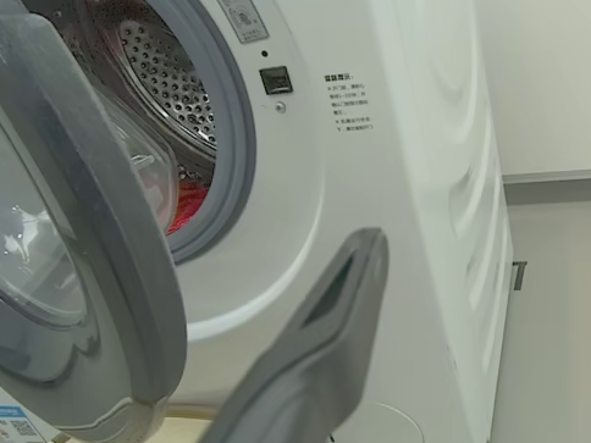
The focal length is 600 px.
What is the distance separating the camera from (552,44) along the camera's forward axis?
85.7 cm

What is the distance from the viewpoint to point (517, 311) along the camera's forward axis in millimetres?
828

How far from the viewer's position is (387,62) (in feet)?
1.420

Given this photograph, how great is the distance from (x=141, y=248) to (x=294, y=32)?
19.7 cm

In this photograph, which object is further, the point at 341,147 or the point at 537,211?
the point at 537,211

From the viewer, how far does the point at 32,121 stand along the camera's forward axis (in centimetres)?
31.3

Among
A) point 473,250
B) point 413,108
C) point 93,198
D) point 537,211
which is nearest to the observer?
point 93,198

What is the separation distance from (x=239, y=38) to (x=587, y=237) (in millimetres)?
711

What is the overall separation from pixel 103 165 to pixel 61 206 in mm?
27

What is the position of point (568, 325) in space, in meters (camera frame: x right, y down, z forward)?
(0.366, 0.143, 0.761)

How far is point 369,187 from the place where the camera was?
18.74 inches

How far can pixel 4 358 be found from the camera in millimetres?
617

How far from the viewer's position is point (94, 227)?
1.079 ft

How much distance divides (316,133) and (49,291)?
0.975ft

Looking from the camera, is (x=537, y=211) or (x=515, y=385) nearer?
(x=515, y=385)

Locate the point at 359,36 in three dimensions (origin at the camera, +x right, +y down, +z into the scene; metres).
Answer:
(0.044, -0.132, 0.430)

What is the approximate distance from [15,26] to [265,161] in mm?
234

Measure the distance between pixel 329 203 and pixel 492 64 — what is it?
1.804 feet

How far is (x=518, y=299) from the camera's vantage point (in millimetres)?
853

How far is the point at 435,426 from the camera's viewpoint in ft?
1.886

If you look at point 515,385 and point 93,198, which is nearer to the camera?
point 93,198

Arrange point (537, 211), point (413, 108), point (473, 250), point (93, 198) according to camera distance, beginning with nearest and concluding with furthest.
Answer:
1. point (93, 198)
2. point (413, 108)
3. point (473, 250)
4. point (537, 211)

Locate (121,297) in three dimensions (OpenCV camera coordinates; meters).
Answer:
(-0.087, 0.039, 0.349)
